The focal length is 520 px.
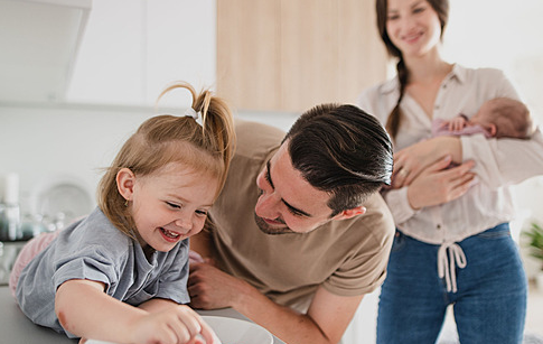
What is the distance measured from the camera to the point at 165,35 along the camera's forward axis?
8.61 ft

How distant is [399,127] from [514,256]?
0.49 meters

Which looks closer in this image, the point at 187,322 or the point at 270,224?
the point at 187,322

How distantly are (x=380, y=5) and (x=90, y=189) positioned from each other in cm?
184

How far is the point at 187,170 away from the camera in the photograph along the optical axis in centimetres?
93

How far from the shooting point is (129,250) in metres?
0.89

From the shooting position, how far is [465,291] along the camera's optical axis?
1.44m

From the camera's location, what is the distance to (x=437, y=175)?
1.41 m

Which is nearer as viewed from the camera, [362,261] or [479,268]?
[362,261]

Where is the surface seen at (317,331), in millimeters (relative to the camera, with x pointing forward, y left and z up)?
(1222, -107, -372)

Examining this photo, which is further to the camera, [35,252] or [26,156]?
[26,156]

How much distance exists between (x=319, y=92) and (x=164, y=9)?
3.19 feet

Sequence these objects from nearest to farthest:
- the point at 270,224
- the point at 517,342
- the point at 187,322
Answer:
the point at 187,322 → the point at 270,224 → the point at 517,342

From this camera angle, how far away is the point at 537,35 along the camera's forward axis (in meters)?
5.32

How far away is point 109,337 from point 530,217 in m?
5.95

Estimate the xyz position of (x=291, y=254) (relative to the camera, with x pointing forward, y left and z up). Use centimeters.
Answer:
(119, -5, -19)

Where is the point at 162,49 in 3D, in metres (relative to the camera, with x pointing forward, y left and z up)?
(2.62, 0.55, 0.62)

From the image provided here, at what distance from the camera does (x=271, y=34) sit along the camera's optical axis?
113 inches

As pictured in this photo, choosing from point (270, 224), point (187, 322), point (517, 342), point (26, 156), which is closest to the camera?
point (187, 322)

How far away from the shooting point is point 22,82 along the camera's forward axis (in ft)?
6.19

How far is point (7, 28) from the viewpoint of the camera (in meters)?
1.08

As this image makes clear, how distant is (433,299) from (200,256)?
2.23 ft

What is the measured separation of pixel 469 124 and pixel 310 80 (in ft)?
5.05
